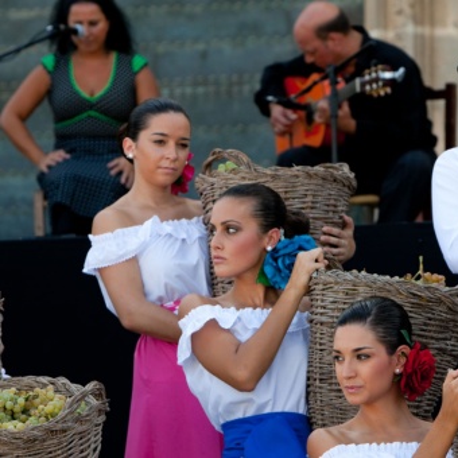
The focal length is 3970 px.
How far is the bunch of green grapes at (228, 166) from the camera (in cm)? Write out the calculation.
Opposite edges: (217, 170), (234, 163)
True size across the view ≈ 5.7 cm
Size in pixels = sqrt((234 - 217)^2 + (170 - 163)^2) = 18 px
Distance from the camera = focal length * true size / size in pixels = 3970 * 5.7 / 18 = 1257.2 cm
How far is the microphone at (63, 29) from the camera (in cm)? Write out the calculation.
Opposite edges: (46, 30), (85, 30)
True size across the view ≈ 16.2 cm
Size in pixels = 85 - 46 = 39 px
Distance from the camera = focal length * true size / size in pixels = 3970 * 16.2 / 39 = 1649.1 cm
